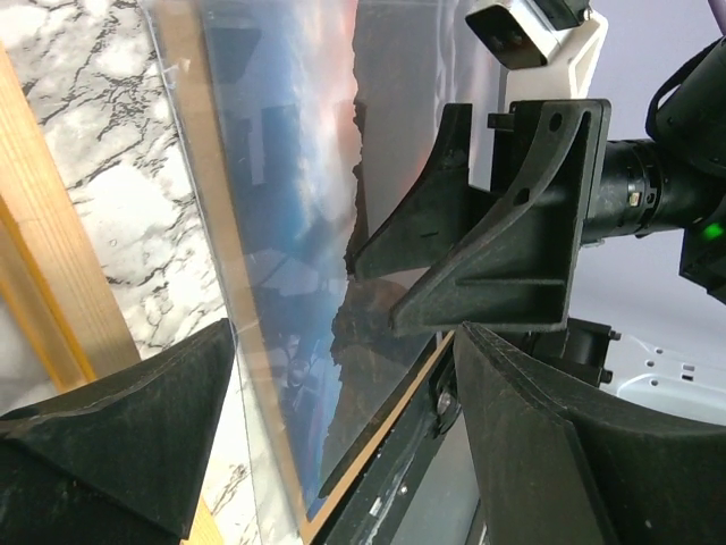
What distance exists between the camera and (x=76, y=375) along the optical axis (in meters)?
0.134

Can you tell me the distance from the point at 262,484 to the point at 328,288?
0.375 feet

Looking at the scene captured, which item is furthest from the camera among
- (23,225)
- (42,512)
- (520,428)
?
(23,225)

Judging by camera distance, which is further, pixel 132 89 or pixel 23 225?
pixel 132 89

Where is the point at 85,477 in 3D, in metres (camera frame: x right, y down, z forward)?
(-0.044, 0.031, 0.068)

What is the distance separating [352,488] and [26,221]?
306mm

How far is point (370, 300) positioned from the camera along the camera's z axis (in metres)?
0.304

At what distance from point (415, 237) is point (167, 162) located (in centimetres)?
15.4

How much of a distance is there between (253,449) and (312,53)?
0.200 metres

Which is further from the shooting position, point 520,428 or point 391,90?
point 391,90

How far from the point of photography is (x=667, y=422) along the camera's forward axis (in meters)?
0.066

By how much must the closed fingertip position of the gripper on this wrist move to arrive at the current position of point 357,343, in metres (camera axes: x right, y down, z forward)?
(0.001, 0.025, 0.151)

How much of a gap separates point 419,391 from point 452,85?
26.7cm

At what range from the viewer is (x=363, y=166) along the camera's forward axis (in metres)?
0.266

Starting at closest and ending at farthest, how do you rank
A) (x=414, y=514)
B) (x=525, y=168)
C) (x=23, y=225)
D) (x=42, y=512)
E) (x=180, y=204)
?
(x=42, y=512) < (x=23, y=225) < (x=180, y=204) < (x=525, y=168) < (x=414, y=514)

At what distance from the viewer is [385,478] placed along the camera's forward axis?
39.8cm

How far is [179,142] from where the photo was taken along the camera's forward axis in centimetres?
16.3

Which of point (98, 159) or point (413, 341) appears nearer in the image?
point (98, 159)

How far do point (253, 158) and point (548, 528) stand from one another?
0.171 m

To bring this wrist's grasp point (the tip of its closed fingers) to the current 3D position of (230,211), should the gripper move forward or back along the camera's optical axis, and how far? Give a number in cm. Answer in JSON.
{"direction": "forward", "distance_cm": 4.0}

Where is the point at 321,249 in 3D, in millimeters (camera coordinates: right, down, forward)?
(-25, -16, 246)

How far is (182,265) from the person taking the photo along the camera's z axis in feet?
0.571

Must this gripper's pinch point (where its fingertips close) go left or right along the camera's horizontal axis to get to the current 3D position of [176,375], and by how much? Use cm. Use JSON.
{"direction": "left", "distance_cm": 3.7}

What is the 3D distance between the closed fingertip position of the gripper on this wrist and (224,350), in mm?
40

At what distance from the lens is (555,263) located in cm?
20.4

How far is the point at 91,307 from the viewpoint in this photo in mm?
130

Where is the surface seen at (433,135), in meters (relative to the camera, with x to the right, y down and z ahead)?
(0.052, -0.108, 0.338)
